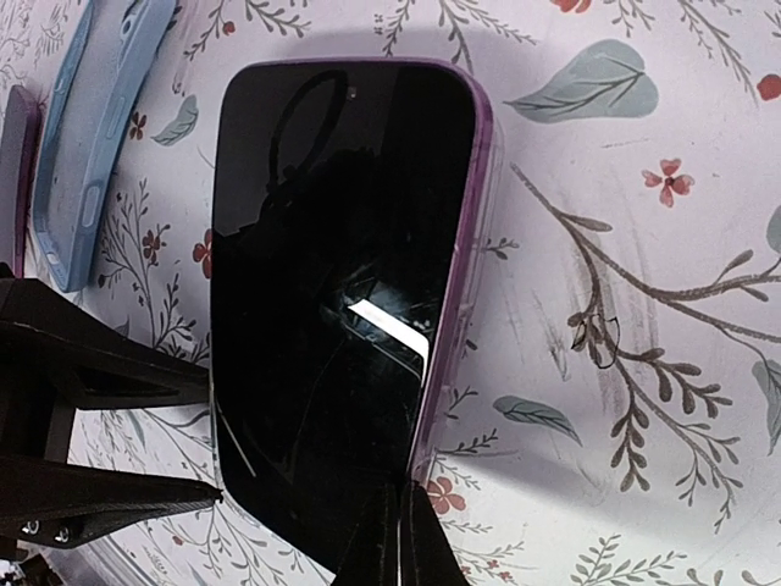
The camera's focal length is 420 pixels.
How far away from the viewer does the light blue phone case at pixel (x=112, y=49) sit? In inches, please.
about 5.2 inches
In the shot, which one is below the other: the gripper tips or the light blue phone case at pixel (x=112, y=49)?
the gripper tips
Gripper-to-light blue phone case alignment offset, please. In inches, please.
left by 4.9 inches and up by 5.0 inches
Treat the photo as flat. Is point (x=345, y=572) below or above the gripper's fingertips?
below
